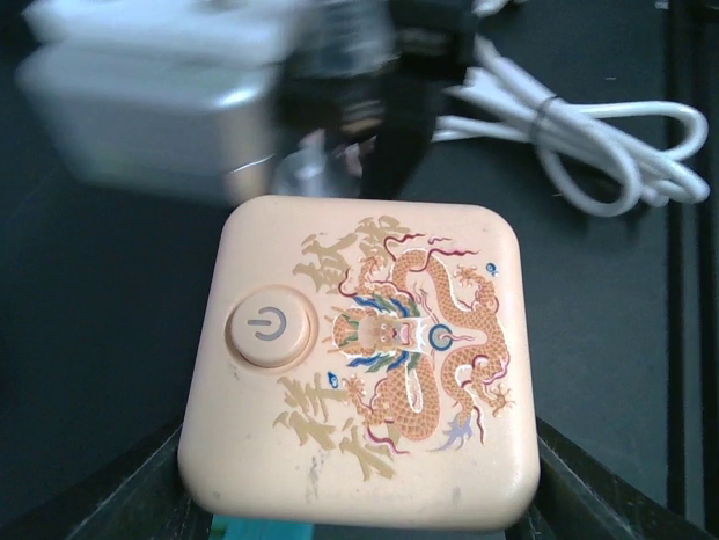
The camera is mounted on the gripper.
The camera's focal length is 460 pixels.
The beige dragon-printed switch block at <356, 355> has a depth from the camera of 8cm.
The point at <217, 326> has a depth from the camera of 8cm.
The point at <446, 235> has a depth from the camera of 8cm.
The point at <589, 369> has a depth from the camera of 22cm.
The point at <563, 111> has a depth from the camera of 24cm.
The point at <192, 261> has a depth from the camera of 23cm.
